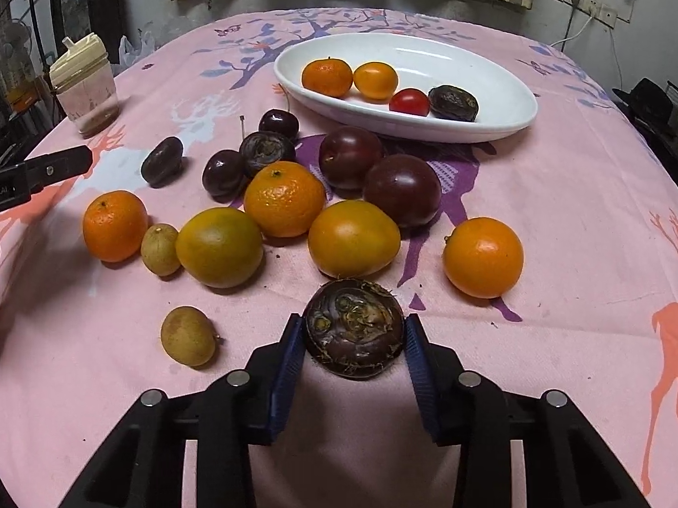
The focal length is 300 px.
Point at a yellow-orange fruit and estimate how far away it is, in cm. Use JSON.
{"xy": [354, 239], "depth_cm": 12.5}
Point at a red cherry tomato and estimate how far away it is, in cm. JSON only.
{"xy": [408, 102], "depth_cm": 20.0}
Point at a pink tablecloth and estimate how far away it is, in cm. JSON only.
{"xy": [573, 207], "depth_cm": 18.0}
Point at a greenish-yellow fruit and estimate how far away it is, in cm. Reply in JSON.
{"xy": [219, 247], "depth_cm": 11.9}
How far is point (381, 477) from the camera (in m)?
0.088
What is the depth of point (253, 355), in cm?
9.1
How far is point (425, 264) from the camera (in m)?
0.152
